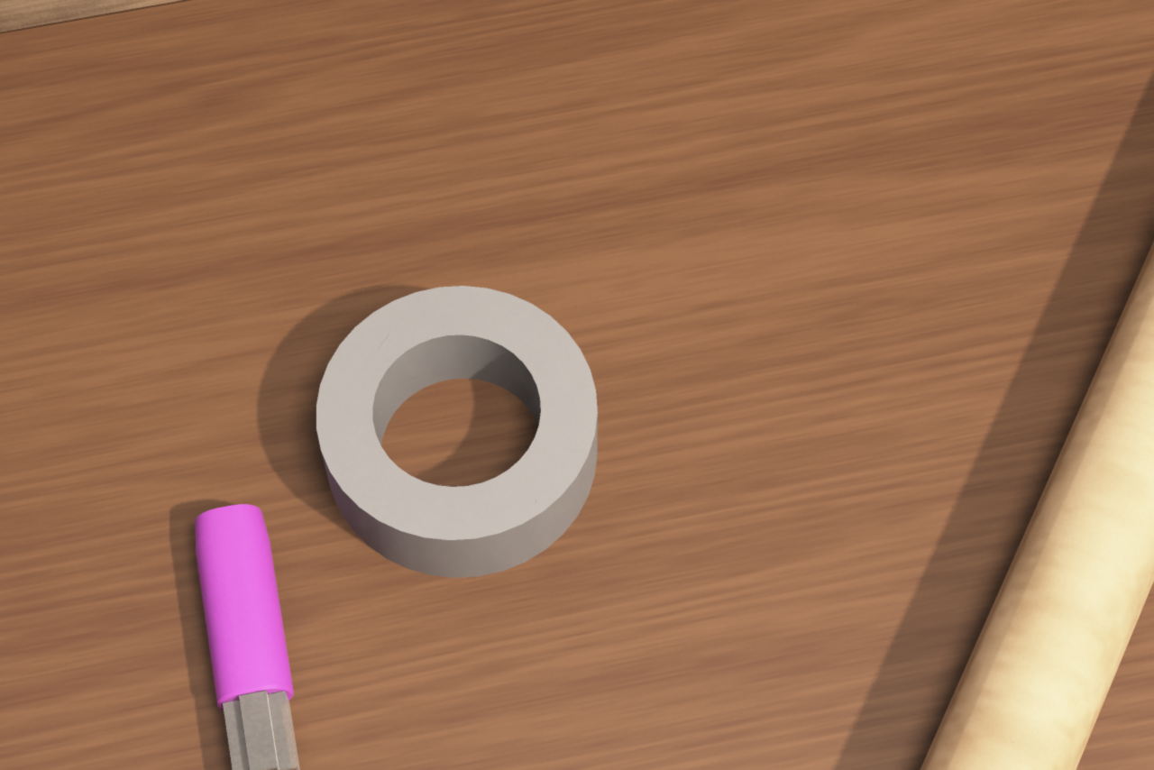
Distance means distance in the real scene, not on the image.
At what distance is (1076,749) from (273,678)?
0.145m

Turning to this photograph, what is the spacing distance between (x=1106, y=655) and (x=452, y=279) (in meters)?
0.151

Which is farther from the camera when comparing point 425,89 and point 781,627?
point 425,89

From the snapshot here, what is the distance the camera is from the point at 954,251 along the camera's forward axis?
0.484m

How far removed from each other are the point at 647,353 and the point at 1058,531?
0.301 ft

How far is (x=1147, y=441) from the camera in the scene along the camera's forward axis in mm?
437

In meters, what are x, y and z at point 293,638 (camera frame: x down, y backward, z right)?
(0.048, -0.448, -0.054)

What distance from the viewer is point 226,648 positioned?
0.434 m

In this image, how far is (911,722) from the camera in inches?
17.31

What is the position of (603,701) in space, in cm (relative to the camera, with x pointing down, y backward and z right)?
(5.9, -44.2, 0.5)

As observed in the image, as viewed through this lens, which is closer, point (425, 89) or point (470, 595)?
point (470, 595)

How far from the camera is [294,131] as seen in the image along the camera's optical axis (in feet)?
1.633

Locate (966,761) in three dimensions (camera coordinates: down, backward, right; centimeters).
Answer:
(6.6, -41.2, 6.8)

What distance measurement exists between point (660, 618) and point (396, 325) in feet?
0.250

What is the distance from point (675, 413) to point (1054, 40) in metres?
0.121

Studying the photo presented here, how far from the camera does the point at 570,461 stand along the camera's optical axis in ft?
1.453

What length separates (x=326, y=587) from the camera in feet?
1.484

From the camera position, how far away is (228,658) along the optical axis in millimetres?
434

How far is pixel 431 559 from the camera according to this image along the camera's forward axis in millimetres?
446
